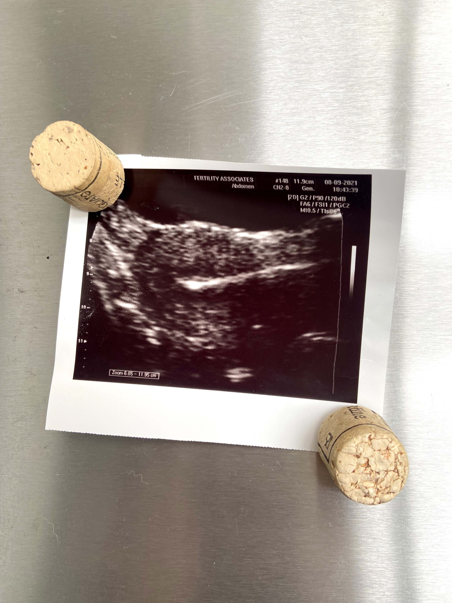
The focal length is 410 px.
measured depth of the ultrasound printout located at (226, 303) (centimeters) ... 14.8
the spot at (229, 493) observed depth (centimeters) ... 14.5
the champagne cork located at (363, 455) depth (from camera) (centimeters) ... 11.6
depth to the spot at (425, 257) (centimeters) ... 14.6
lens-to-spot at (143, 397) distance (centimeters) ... 14.8
